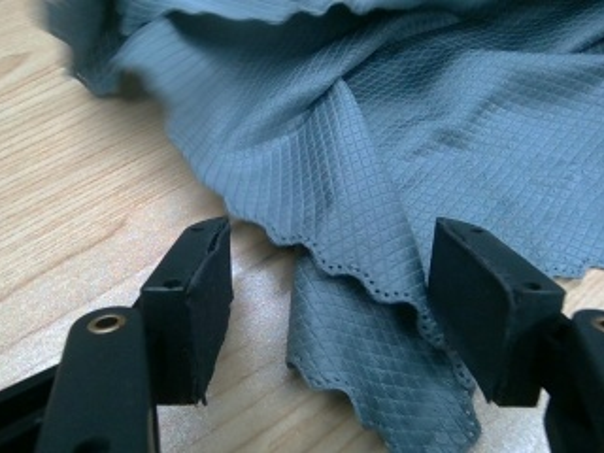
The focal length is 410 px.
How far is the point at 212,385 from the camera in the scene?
96mm

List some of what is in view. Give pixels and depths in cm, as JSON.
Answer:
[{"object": "cloth", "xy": [382, 170], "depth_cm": 10.0}]

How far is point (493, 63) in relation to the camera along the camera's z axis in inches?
5.01

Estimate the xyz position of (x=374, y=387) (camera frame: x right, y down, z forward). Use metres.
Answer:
(0.014, 0.032, 0.082)

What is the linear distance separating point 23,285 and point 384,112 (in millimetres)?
114

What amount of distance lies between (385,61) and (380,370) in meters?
0.099

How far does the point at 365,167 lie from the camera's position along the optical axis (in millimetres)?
100

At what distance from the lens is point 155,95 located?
0.146 metres

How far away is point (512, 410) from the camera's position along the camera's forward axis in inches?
3.55

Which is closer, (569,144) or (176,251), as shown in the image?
(176,251)

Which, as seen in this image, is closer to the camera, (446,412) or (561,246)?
(446,412)

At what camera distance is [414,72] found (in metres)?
0.134

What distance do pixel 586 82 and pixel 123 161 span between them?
147mm

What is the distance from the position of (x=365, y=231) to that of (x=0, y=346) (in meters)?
0.094

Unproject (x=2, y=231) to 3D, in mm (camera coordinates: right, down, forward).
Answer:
(-87, 1, 116)

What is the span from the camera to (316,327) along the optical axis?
85 mm

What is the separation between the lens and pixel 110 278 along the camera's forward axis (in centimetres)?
10.9

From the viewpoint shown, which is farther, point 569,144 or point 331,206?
point 569,144
